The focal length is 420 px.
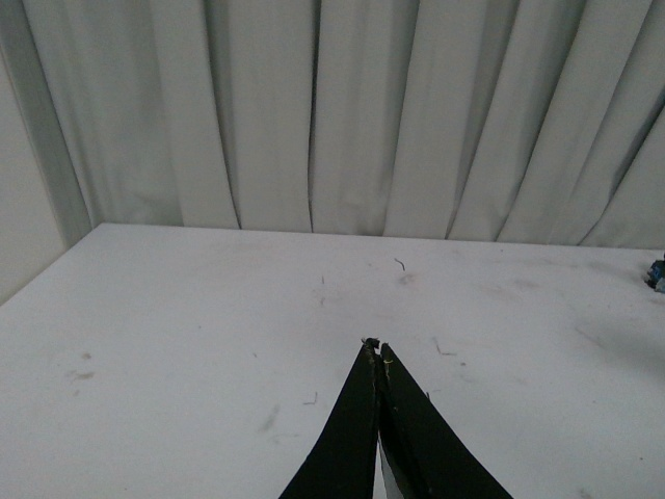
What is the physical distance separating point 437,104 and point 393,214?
188 millimetres

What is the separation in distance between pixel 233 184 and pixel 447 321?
0.39 metres

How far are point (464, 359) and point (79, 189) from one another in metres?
0.62

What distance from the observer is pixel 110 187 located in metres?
0.66

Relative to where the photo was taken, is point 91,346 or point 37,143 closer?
point 91,346

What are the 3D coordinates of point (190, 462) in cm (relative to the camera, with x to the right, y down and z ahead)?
(-12.0, 17.4, 34.5)

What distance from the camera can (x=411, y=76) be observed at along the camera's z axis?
1.748 ft

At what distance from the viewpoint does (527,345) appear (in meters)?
0.49

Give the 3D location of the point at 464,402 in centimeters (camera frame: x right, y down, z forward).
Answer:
(13.2, 14.8, 41.3)

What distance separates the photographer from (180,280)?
0.58 m

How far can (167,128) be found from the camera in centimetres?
58.7

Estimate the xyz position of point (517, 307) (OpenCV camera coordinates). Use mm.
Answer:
(247, 70, 553)

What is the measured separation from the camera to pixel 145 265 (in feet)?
1.99

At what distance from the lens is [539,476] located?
349mm

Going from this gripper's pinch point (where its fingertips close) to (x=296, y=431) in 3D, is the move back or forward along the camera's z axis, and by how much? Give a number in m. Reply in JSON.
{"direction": "forward", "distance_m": 0.273}

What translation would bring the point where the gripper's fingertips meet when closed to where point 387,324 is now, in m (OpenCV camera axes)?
(0.057, 0.064, 0.409)

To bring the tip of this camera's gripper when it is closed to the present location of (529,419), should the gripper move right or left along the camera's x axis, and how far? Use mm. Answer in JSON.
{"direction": "right", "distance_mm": 181}

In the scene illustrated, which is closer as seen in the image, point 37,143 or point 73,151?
point 37,143

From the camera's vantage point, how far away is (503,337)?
50.0cm

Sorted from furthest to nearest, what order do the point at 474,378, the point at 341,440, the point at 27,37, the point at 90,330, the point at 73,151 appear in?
the point at 73,151
the point at 27,37
the point at 90,330
the point at 474,378
the point at 341,440

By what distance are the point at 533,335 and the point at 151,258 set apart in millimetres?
542

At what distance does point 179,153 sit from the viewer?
1.998ft

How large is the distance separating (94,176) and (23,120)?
13.2 centimetres

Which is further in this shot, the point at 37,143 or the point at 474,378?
the point at 37,143

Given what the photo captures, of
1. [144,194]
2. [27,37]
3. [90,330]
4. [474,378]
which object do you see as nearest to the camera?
[474,378]

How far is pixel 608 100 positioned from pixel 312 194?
0.42m

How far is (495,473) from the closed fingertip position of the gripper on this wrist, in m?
0.33
